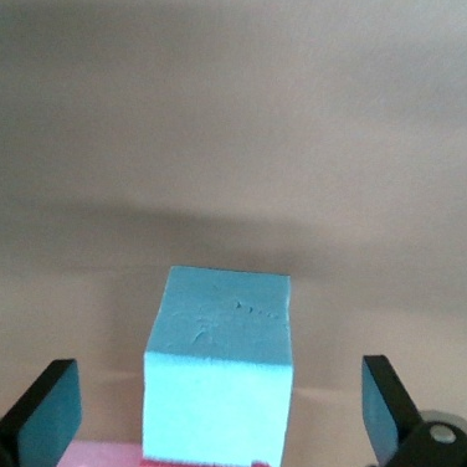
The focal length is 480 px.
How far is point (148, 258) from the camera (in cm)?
23.3
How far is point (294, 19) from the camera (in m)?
0.187
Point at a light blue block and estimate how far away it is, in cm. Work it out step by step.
Location: (219, 350)
Edge pixels: (144, 361), (292, 374)
Span in pixels = √((292 - 144)² + (374 - 361)²) = 149 px
Real span ≈ 5.6 cm
Depth = focal length · real span / span in pixels = 480 · 5.6 / 149 = 18.0 cm
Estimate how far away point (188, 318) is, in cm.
20.0
